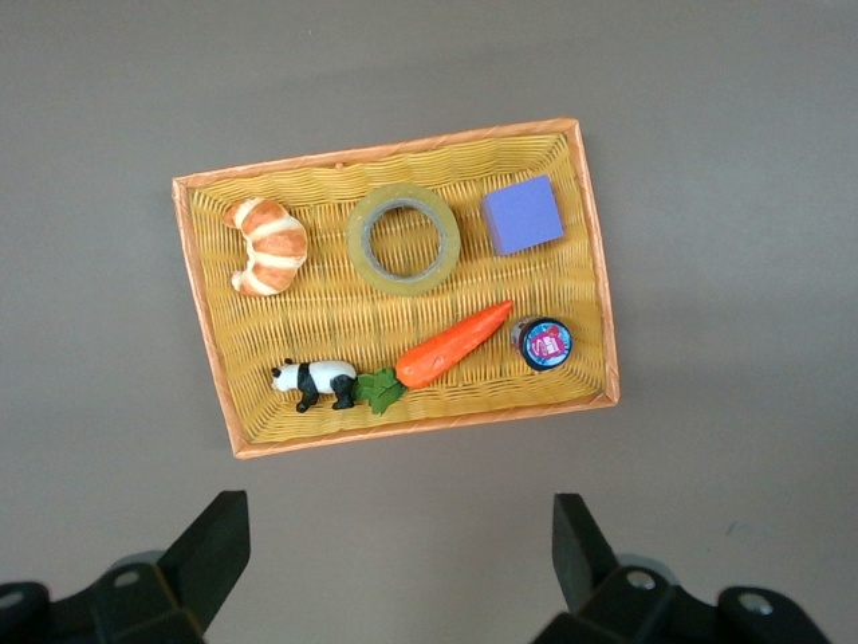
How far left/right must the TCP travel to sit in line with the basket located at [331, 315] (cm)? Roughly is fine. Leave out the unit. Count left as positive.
10
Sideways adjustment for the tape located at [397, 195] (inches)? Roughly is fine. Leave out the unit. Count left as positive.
1
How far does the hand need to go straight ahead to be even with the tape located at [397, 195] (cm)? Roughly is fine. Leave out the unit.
36
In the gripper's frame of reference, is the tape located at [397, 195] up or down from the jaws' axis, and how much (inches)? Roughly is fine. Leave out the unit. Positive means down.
-6
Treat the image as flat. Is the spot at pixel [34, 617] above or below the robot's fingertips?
below
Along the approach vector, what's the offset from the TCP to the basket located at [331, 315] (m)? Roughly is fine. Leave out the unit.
0.41
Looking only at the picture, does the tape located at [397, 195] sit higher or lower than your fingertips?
higher
